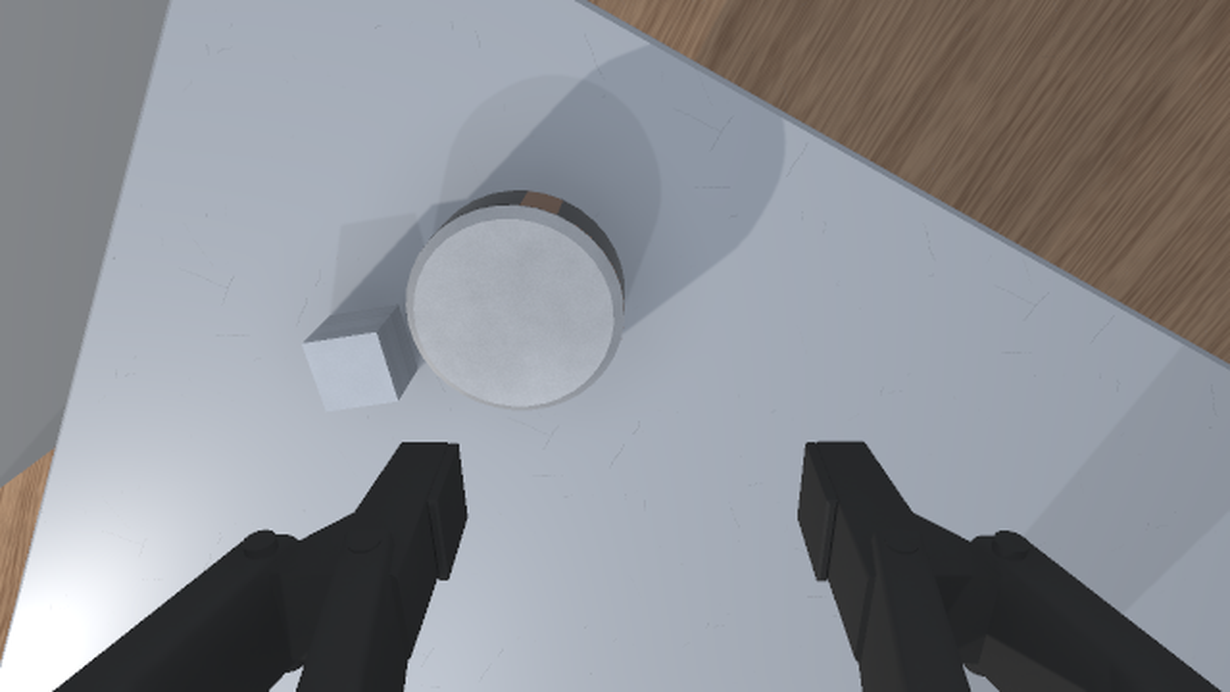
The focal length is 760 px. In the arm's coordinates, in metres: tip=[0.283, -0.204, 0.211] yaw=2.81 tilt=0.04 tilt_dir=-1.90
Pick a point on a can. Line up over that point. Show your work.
Can: at (517, 300)
Spot straight below the gripper: (631, 224)
Error right in the picture ≈ -0.043 m
Error up in the picture ≈ -0.020 m
Picture right, in the arm's axes = (cos(yaw), sin(yaw)) = (cos(2.81), sin(2.81)) = (-0.946, 0.326)
Picture up, in the arm's axes = (-sin(yaw), cos(yaw)) = (-0.326, -0.946)
Move = error right × picture right + error up × picture up = -0.043 × (-0.946, 0.326) + (-0.020) × (-0.326, -0.946) = (0.047, 0.005) m
Target = tip + move = (0.283, -0.204) + (0.047, 0.005) = (0.330, -0.199) m
Length of the move = √(0.047² + 0.005²) = 0.047 m
Lined up before the move (within 0.02 m)? 0.047 ≥ 0.02, so no
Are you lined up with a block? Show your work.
Block: at (360, 358)
Spot straight below the gripper: (631, 224)
Error right in the picture ≈ -0.109 m
Error up in the picture ≈ -0.046 m
Picture right, in the arm's axes = (cos(yaw), sin(yaw)) = (cos(2.81), sin(2.81)) = (-0.946, 0.326)
Picture up, in the arm's axes = (-sin(yaw), cos(yaw)) = (-0.326, -0.946)
Move = error right × picture right + error up × picture up = -0.109 × (-0.946, 0.326) + (-0.046) × (-0.326, -0.946) = (0.118, 0.008) m
Target = tip + move = (0.283, -0.204) + (0.118, 0.008) = (0.401, -0.196) m
Length of the move = √(0.118² + 0.008²) = 0.118 m
Lined up (within 0.02 m)? 0.118 ≥ 0.02, so no
